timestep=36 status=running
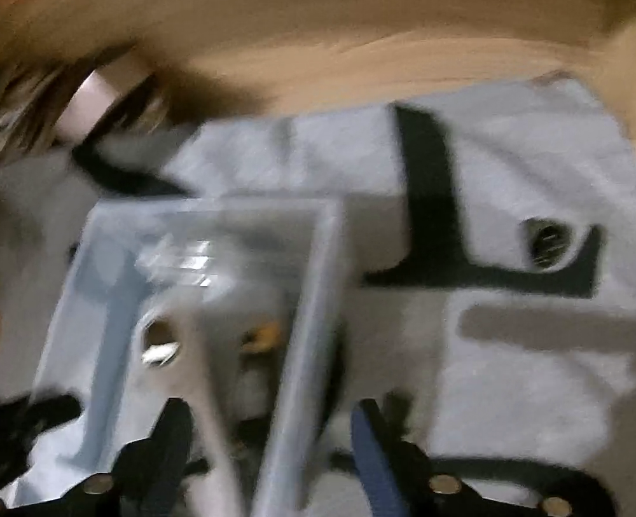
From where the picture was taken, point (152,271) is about 0.28 m away.
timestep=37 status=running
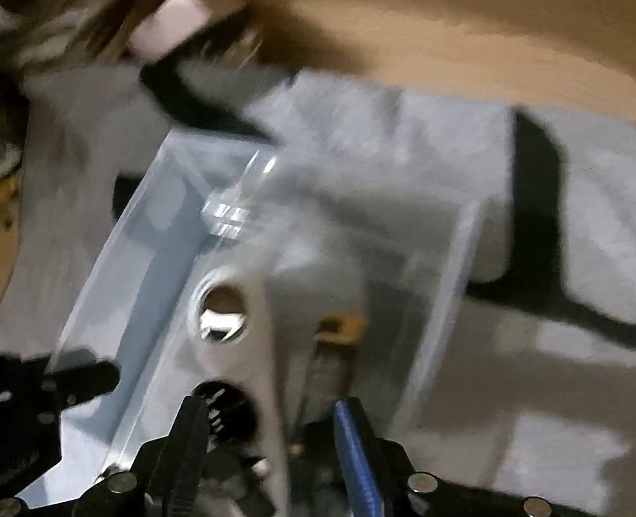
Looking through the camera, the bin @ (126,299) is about 0.19 m away.
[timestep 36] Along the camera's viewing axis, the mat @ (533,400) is 0.19 m out.
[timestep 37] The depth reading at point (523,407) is 0.18 m.
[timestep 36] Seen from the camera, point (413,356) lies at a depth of 0.22 m.
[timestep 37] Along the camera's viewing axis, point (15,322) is 0.25 m out.
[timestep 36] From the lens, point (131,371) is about 0.25 m away.
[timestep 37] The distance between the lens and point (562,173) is 0.23 m.
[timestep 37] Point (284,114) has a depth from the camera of 0.28 m.
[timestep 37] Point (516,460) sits 0.17 m from the camera.
